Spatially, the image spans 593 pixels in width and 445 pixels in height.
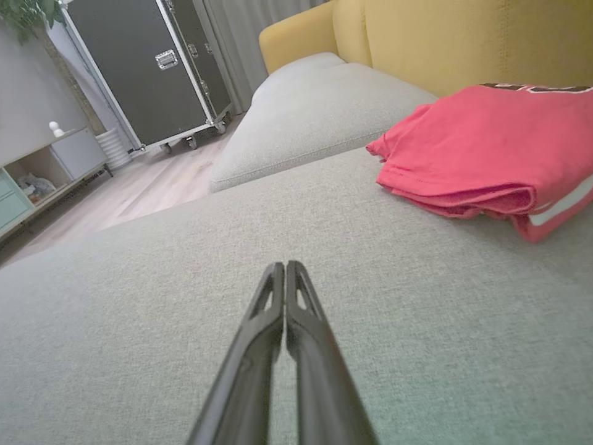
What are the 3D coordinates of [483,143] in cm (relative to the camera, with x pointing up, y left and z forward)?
(5.8, -13.6, 23.1)

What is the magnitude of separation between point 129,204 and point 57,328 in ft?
6.211

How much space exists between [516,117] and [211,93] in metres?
2.849

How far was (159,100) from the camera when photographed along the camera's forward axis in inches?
98.28

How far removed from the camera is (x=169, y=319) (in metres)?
0.232

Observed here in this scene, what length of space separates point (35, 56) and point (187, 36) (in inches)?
61.31

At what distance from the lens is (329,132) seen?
0.641 m

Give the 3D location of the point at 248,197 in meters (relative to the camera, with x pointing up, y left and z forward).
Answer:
(0.032, 0.062, 0.392)

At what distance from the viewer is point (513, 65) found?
51.9cm

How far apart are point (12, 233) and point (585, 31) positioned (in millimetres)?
3035

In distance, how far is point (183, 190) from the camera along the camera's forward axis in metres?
1.808

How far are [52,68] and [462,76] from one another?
372.8cm

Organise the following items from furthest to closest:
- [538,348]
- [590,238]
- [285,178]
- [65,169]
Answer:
[65,169] > [285,178] > [590,238] > [538,348]

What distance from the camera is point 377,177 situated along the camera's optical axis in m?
0.298

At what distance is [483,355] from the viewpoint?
15.2 cm

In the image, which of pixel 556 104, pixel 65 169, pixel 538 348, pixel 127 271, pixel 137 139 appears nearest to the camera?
pixel 538 348

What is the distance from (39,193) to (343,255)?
9.503 feet

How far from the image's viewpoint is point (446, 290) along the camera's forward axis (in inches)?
7.39

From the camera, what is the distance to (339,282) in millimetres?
215

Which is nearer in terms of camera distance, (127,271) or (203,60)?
(127,271)

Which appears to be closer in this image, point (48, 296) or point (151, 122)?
point (48, 296)

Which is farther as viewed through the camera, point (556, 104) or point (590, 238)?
point (556, 104)

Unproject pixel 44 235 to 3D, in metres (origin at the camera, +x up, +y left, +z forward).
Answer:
(-0.082, 1.729, 1.974)
